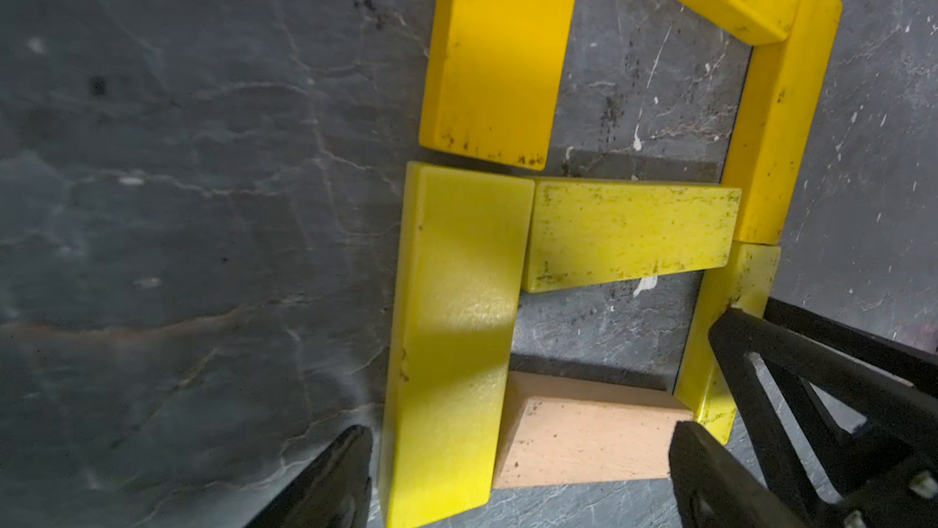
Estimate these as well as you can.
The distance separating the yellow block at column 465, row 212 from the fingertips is 58 mm.
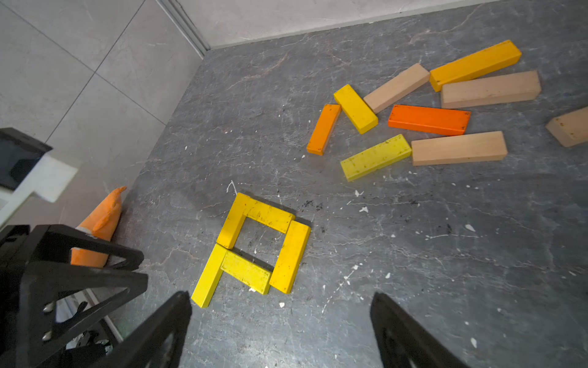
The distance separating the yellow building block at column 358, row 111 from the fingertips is 308 mm.
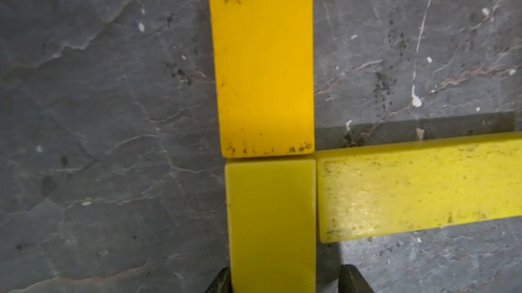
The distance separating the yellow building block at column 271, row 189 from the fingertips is 44 mm.
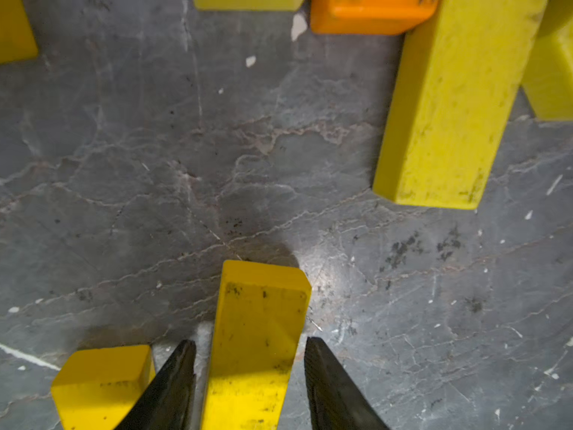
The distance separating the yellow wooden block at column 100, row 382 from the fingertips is 52 mm.
